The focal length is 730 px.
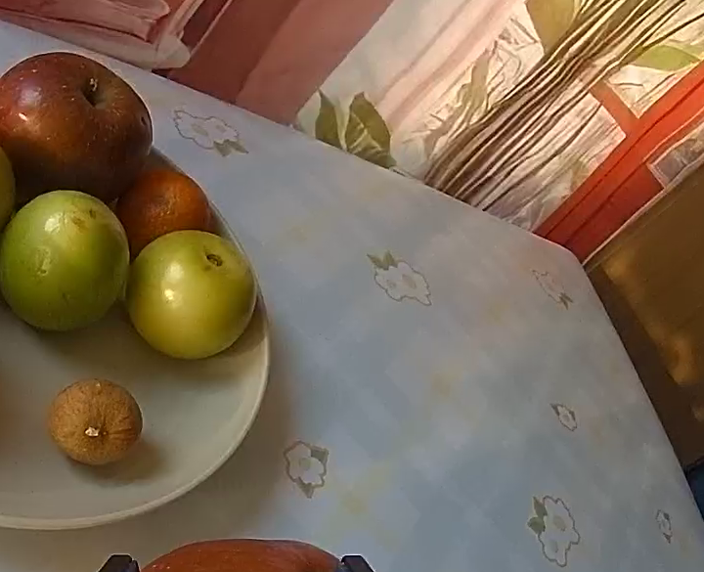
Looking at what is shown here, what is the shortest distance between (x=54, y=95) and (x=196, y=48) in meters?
0.308

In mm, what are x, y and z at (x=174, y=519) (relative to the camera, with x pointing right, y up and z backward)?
(-57, -76, -225)

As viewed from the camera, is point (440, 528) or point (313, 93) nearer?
point (440, 528)

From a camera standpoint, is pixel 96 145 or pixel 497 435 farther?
pixel 497 435

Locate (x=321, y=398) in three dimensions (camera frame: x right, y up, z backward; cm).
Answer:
(-1.3, -4.8, -31.0)

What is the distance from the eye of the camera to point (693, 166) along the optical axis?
0.716 metres

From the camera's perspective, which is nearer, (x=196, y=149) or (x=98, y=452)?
(x=98, y=452)

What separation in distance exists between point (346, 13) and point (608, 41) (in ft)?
0.756

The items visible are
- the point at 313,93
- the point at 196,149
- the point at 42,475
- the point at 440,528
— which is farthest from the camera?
the point at 313,93

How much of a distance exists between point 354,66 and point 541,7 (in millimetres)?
162

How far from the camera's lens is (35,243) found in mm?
207

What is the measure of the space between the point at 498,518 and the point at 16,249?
249 mm

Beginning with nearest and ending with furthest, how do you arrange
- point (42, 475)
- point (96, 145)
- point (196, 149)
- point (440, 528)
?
1. point (42, 475)
2. point (96, 145)
3. point (440, 528)
4. point (196, 149)

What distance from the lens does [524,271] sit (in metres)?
0.553

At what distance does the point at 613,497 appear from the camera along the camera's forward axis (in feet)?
1.384

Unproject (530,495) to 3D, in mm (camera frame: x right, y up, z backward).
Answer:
(96, -106, -365)

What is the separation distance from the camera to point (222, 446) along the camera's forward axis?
0.748 feet

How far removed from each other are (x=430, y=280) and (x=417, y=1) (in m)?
0.234

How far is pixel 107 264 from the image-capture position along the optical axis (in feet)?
0.719

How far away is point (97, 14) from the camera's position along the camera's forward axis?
46.7 centimetres

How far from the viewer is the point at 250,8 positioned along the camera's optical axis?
1.657 feet

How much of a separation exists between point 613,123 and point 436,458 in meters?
0.452

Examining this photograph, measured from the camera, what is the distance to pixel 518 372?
43.9 centimetres
